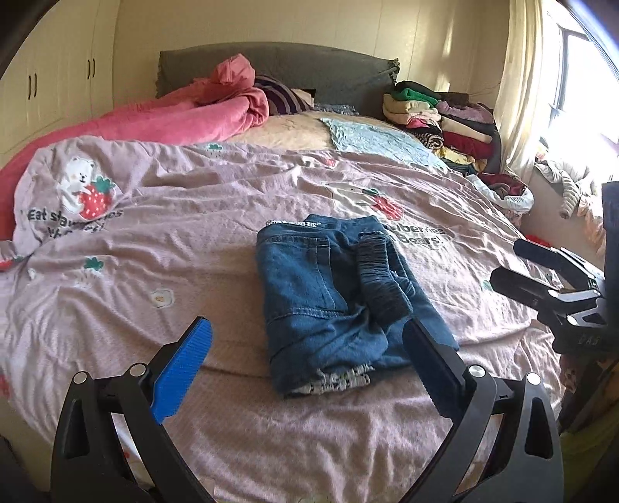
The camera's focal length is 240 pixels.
<question>Along the viewing direction, how far away is the pink bed cover at [193, 240]? No need to be exact.</question>
<answer>29 cm.</answer>
<question>depth check: pixel [178, 273] vs pixel [464, 257], which is farther</question>
<answer>Pixel [464, 257].</answer>
<question>Depth of pixel [222, 241] from the viewer? No need to be exact.</question>
<answer>30 cm.</answer>
<question>Let me know the depth of pixel [250, 137]. No need to be exact.</question>
<answer>78 cm.</answer>
